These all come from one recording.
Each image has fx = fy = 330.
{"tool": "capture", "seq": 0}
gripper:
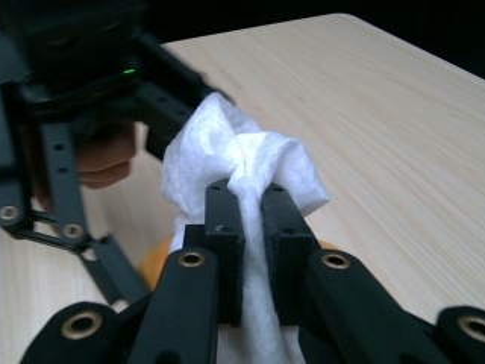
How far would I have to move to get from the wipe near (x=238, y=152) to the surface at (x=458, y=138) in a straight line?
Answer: 14.3 in.
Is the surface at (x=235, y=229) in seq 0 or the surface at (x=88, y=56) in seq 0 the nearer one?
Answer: The surface at (x=235, y=229) in seq 0.
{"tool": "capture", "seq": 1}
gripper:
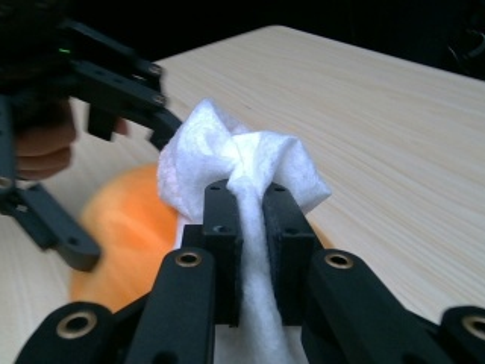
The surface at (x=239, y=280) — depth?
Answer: 3.2 in.
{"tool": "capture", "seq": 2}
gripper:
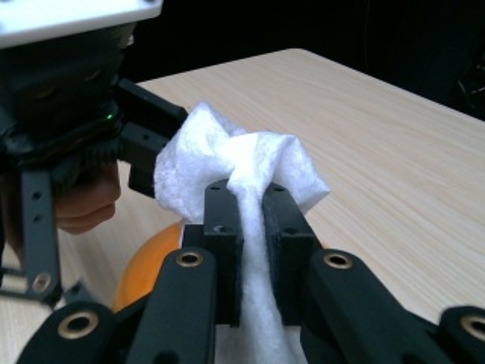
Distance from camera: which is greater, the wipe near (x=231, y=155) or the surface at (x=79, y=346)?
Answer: The wipe near (x=231, y=155).
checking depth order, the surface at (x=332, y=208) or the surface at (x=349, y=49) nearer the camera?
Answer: The surface at (x=332, y=208).
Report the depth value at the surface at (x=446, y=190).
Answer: 13.7 in.
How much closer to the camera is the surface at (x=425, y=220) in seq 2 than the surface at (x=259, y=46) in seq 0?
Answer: 8.0 in.
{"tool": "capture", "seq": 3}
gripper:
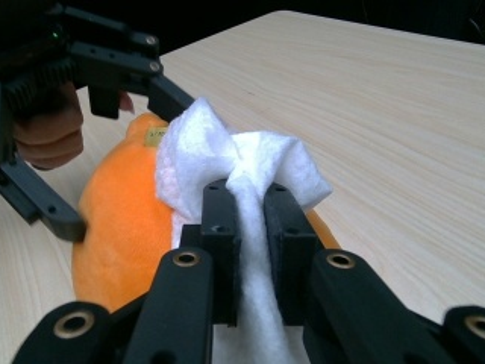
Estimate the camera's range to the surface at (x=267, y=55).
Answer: 19.1 in.
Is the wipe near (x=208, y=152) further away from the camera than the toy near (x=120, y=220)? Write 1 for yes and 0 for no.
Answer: 0
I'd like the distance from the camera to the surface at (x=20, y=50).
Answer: 6.0 in.
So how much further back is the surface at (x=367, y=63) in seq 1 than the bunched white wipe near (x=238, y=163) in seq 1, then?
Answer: 15.8 in.
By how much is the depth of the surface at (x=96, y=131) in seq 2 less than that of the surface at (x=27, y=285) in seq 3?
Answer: 3.3 in.
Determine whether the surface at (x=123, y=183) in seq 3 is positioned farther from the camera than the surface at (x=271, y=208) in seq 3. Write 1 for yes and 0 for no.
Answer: 1
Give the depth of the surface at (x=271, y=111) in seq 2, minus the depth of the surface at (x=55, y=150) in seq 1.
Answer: 10.8 in.
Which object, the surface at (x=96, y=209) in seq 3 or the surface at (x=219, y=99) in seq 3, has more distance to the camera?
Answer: The surface at (x=219, y=99) in seq 3.
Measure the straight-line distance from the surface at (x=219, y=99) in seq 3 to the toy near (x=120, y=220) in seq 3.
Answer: 12.2 in.
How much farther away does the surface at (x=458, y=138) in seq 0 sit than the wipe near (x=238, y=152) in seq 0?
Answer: 11.0 in.
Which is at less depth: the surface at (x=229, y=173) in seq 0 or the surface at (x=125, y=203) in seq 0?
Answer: The surface at (x=229, y=173) in seq 0.
